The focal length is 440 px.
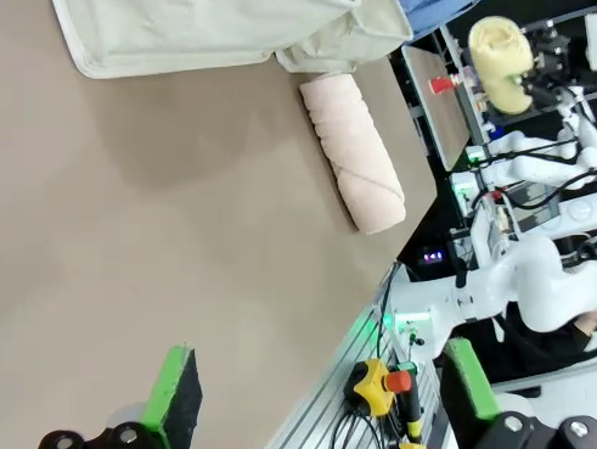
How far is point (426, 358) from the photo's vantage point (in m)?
0.969

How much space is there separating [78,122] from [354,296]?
0.380 metres

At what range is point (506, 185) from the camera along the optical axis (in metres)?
1.898

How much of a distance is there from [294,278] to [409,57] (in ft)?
5.588

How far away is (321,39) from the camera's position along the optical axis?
0.509 meters

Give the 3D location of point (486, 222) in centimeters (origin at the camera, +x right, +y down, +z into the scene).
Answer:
(105.0, -1.6, 230.8)

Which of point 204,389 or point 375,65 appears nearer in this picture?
point 204,389

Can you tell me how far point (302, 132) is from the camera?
0.538 meters

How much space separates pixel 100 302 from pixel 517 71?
1.910 feet

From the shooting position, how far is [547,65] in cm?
54.0

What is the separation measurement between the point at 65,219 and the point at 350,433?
630mm

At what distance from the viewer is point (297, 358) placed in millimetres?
406

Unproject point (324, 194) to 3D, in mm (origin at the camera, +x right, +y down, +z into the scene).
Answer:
(31, -38, 543)

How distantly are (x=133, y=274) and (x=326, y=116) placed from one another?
34.7cm

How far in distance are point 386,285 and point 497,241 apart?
1.822m

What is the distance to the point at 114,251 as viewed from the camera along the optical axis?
27.2cm

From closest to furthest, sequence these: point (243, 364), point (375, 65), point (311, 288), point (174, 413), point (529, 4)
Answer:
point (174, 413)
point (243, 364)
point (311, 288)
point (375, 65)
point (529, 4)

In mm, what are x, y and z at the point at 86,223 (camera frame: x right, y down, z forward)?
(-134, -1, 259)

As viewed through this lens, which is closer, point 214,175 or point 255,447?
point 255,447

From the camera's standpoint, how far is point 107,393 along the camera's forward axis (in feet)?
0.776

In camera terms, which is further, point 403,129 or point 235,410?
point 403,129

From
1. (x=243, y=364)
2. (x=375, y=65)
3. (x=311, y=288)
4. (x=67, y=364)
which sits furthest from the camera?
(x=375, y=65)

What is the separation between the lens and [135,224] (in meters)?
0.293
